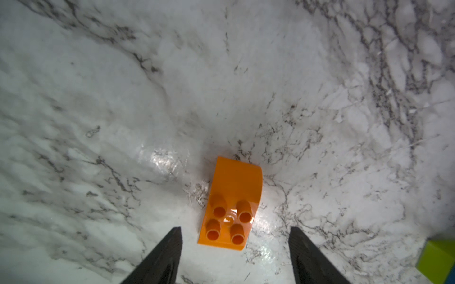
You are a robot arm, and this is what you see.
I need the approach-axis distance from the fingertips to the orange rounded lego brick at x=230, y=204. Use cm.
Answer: around 0.7 centimeters
